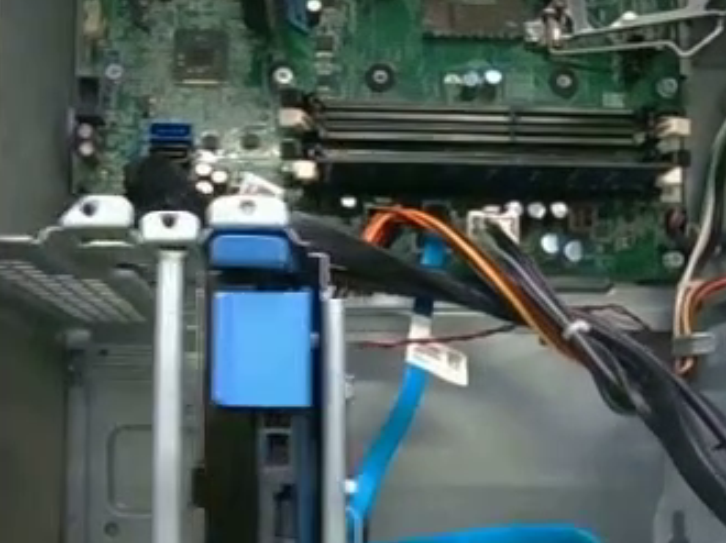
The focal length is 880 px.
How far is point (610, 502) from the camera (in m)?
0.36
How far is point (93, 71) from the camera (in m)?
0.34
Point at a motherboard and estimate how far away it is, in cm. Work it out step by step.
Location: (342, 23)
Opposite edges: (79, 39), (680, 63)
Apparent size = √((680 − 79)² + (63 − 39)²) = 601 px
True size ≈ 24.2 cm
Depth = focal length × true size / apparent size = 880 × 24.2 / 601 = 35.4 cm
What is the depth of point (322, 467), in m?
0.21
